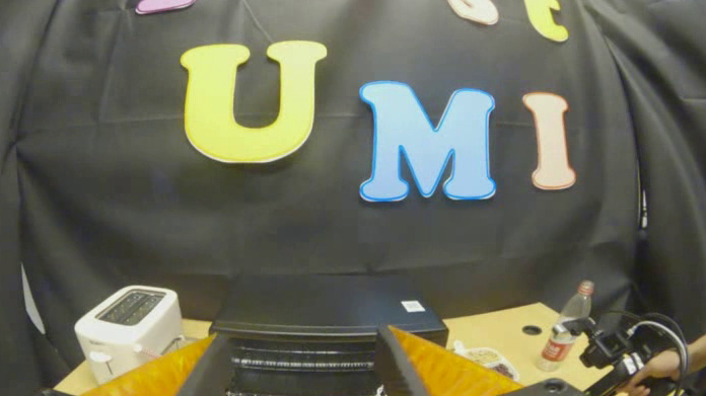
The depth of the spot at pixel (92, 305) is 610 millimeters.
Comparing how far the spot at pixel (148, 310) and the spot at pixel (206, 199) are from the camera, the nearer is the spot at pixel (148, 310).
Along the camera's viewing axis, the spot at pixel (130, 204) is 633 millimeters out.
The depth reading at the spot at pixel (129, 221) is 637 millimeters.
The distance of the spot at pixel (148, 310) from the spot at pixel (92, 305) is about 375 millimeters.
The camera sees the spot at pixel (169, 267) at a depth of 669 millimeters.
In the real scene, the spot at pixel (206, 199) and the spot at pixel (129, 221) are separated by 214 millimeters, point to point.
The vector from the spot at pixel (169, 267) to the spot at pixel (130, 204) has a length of 201 millimeters.
